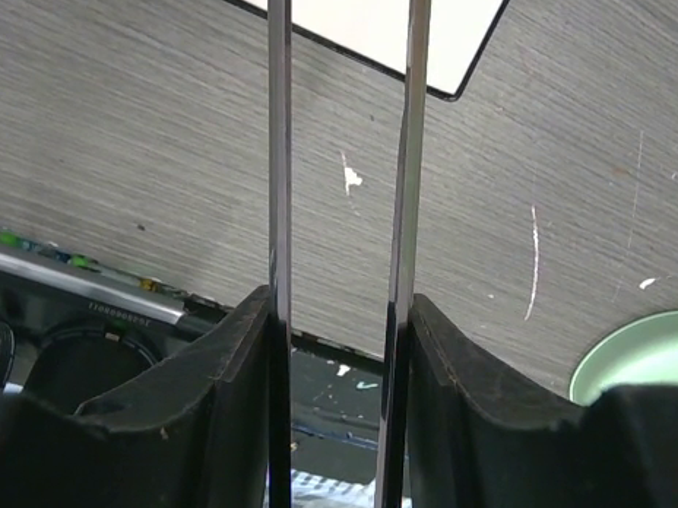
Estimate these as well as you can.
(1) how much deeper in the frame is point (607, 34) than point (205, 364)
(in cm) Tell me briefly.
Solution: By about 15.2 centimeters.
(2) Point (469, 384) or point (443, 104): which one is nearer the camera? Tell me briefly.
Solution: The nearer one is point (469, 384).
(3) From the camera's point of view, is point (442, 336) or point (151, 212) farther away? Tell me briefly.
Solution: I'd go with point (151, 212).
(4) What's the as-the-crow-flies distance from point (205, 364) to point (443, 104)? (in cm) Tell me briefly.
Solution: Somewhere around 19.9 centimeters.
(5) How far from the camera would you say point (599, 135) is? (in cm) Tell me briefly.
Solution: About 27.3 centimeters.
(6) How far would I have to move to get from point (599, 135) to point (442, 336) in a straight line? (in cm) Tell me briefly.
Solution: Straight line: 21.1 centimeters.
